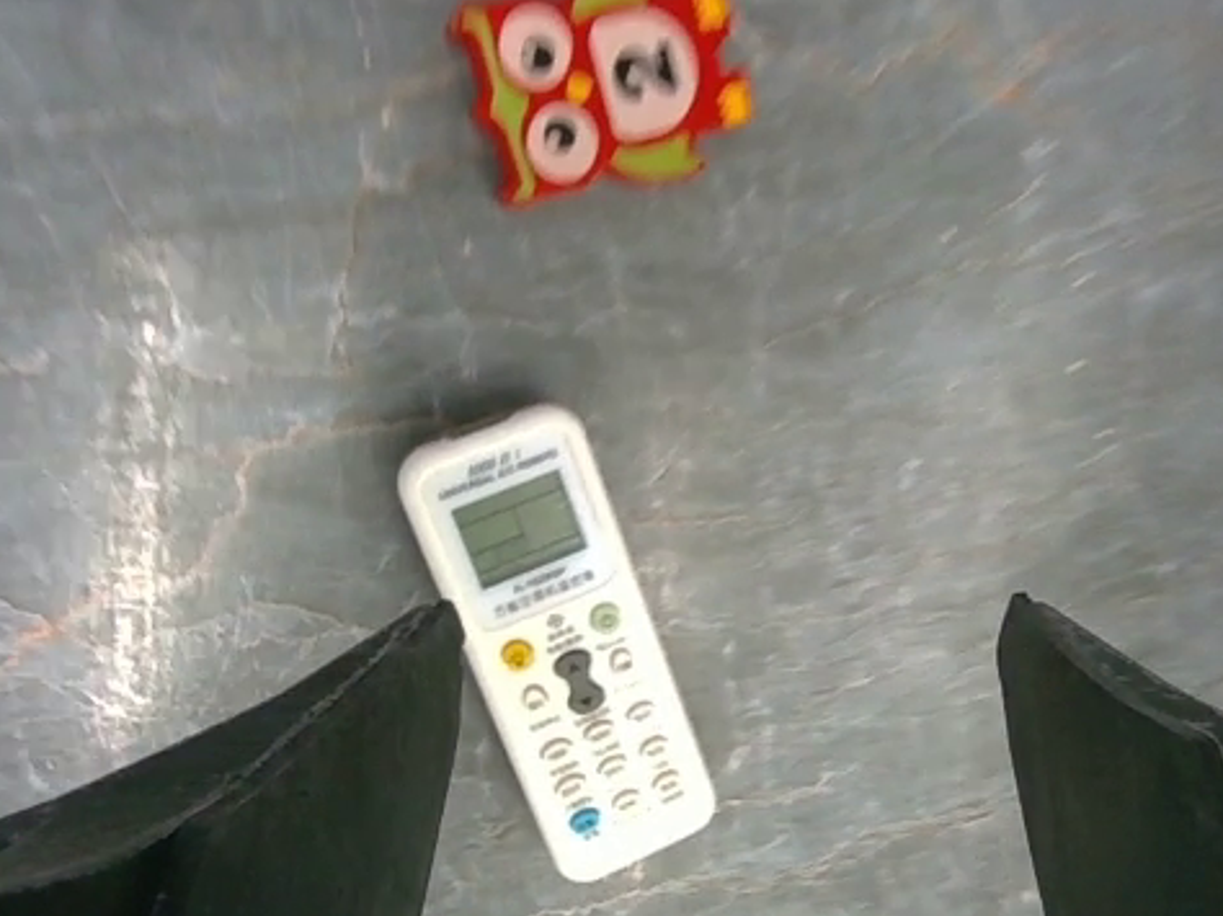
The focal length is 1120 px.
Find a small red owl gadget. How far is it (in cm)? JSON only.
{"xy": [597, 63], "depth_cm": 27.5}
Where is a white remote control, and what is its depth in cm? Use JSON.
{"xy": [507, 496], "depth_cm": 28.5}
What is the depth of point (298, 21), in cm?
26.8
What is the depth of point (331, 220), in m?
0.279
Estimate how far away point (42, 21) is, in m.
0.251
